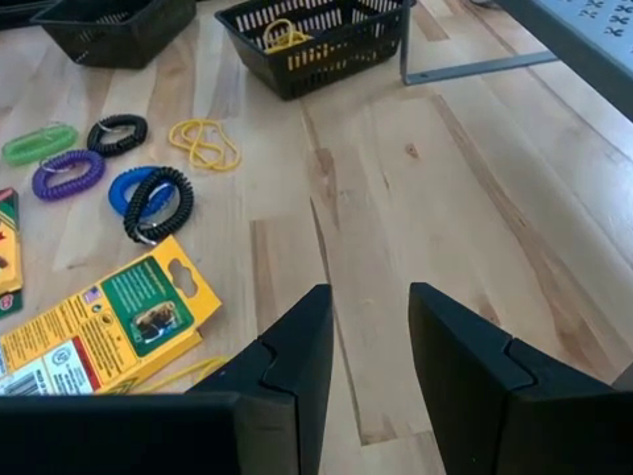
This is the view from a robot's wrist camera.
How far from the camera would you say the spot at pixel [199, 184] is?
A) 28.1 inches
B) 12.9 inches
B
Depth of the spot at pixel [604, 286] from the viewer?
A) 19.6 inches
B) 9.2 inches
B
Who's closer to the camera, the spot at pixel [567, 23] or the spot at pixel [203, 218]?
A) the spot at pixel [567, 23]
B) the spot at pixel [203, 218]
A
